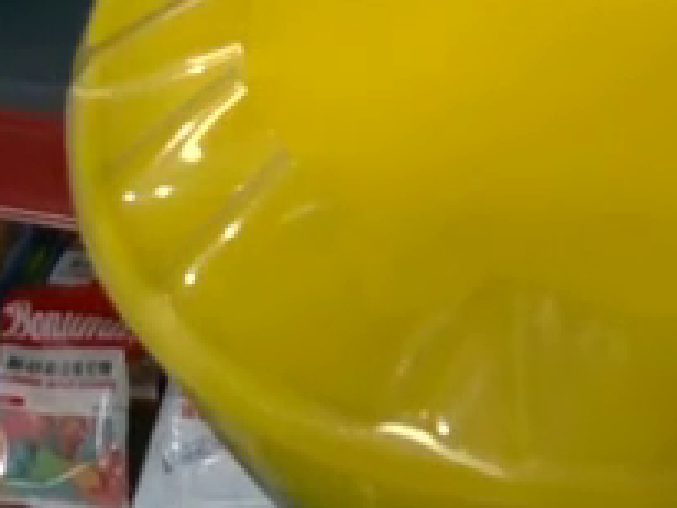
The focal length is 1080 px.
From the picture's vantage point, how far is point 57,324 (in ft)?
2.663

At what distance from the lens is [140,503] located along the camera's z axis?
75.8cm

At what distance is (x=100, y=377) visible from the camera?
78.2 centimetres

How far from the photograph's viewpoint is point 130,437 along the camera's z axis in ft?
2.560

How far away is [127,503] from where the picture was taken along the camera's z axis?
2.504ft
